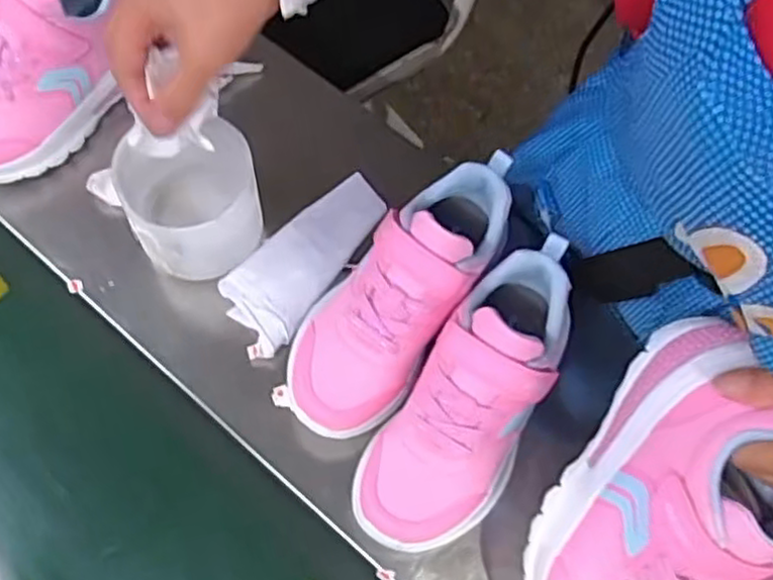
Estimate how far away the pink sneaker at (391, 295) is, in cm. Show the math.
Edge pixels: (500, 152), (317, 434)
Actual size across the view ≈ 22.2 cm
Size in the image = sqrt((500 - 317)^2 + (434 - 152)^2) = 336 px
Focal length ≈ 720 px
Distance from the camera = focal length * actual size / size in the image = 720 * 22.2 / 336 = 47.6 cm
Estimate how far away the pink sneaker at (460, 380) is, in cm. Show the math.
Edge pixels: (565, 242), (375, 541)
Actual size across the view ≈ 22.2 cm
Size in the image = sqrt((565 - 375)^2 + (541 - 242)^2) = 354 px
Distance from the camera = focal length * actual size / size in the image = 720 * 22.2 / 354 = 45.2 cm
